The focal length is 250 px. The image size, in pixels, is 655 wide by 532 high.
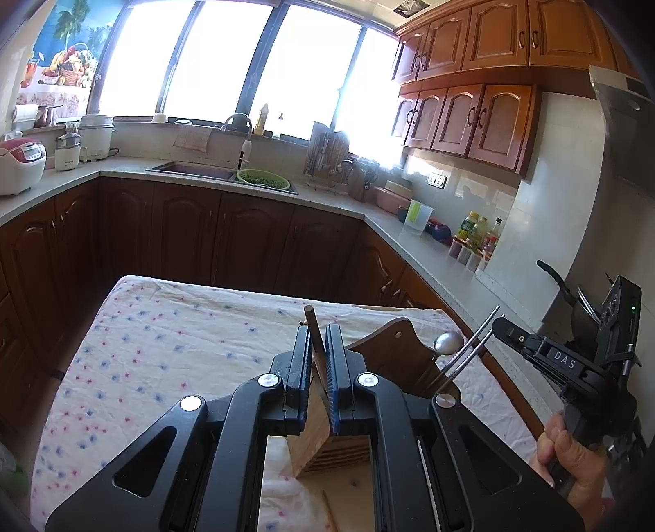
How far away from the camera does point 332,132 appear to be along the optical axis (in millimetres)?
1383

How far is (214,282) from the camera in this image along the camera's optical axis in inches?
50.96

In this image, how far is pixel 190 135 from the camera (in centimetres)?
133.8

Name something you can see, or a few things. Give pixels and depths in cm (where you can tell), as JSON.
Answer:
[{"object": "bench", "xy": [172, 340], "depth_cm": 32.4}, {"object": "wooden utensil holder", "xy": [328, 446], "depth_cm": 16.1}, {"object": "thin wooden stick", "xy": [314, 327]}, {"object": "spoon", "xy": [448, 342], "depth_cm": 24.1}]

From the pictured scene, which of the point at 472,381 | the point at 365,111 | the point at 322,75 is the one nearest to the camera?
the point at 472,381

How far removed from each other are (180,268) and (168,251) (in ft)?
0.387

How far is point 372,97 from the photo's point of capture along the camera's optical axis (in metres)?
1.606

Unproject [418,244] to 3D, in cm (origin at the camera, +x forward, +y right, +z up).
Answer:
(103.3, 44.8, 10.4)

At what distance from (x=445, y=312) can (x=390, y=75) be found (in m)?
1.716

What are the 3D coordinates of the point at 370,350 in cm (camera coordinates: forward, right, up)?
(20.8, 4.8, -7.1)

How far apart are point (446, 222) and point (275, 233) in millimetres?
1012

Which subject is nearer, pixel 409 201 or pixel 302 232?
pixel 302 232

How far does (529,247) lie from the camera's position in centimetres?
65.5

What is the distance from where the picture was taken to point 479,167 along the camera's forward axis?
0.969 metres

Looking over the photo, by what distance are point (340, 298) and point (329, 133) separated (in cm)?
98.0

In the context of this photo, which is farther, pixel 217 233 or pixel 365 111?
pixel 365 111

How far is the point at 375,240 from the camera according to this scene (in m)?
1.126

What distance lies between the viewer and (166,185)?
995 mm
